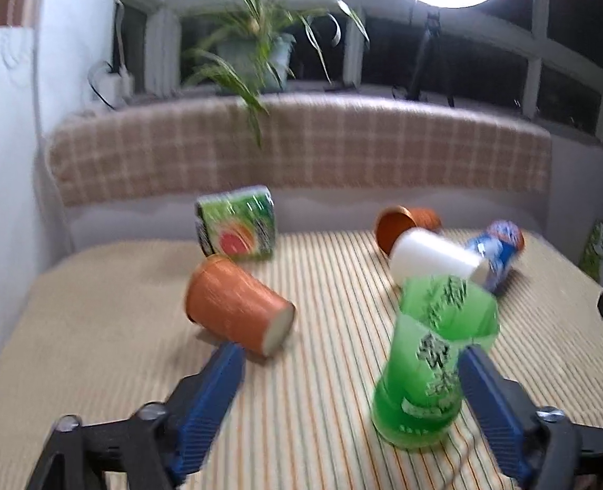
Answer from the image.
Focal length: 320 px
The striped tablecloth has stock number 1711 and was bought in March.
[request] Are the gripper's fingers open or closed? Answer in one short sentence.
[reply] The gripper is open.
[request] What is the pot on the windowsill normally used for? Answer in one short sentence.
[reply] It is used for holding soil and growing a plant.
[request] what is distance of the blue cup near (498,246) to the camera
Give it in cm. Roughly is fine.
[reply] ~33cm
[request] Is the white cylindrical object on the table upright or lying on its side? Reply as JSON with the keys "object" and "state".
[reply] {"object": "white cylindrical object", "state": "lying on its side"}
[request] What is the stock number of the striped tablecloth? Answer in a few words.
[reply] Stock number 1711
